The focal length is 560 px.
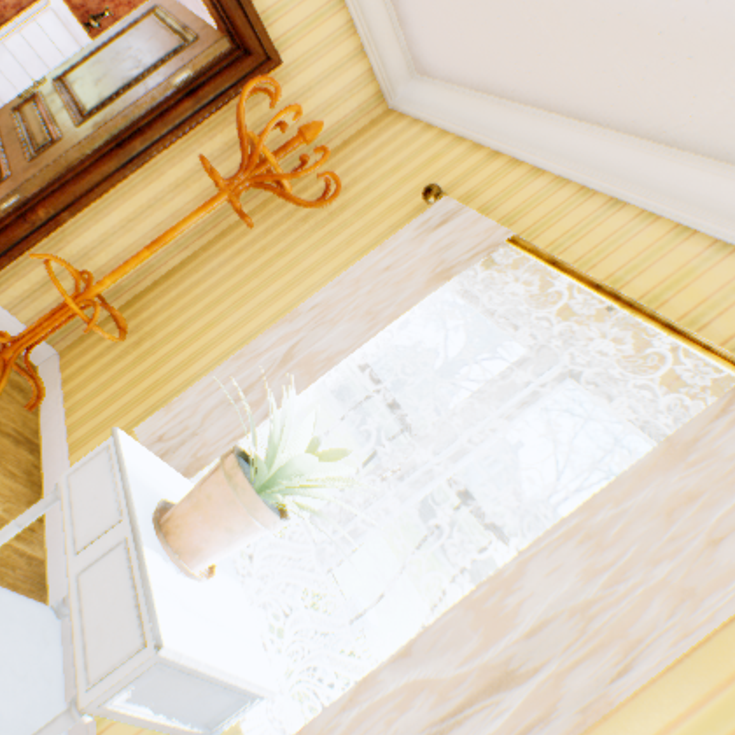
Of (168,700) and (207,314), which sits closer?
(168,700)

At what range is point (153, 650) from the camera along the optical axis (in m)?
1.28

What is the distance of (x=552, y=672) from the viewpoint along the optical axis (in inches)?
55.7

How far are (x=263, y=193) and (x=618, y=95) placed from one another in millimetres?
2209

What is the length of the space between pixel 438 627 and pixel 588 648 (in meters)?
0.38

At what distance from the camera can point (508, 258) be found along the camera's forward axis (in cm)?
249

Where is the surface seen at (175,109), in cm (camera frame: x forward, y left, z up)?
(315, 113, 152)

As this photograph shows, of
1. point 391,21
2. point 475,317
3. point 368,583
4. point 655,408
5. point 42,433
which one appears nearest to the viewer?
point 655,408

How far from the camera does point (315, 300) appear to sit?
2.68 meters

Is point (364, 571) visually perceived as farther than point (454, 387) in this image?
No

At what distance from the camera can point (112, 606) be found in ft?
4.59

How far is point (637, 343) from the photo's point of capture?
200 centimetres

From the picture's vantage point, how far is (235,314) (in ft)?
10.1

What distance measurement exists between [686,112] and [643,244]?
50 cm

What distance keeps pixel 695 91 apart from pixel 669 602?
1.75m

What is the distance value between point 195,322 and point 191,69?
1516mm

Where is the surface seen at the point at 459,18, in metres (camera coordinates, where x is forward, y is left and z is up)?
(2.91, -0.47, 1.83)

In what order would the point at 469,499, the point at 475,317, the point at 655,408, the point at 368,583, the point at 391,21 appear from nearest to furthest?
the point at 655,408, the point at 469,499, the point at 391,21, the point at 368,583, the point at 475,317

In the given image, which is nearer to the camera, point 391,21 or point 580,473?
point 391,21

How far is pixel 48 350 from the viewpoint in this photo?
3.60 metres

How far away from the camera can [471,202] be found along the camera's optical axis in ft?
9.28

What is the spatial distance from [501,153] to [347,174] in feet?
3.24

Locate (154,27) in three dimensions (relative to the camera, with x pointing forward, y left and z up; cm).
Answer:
(358, 143, 229)
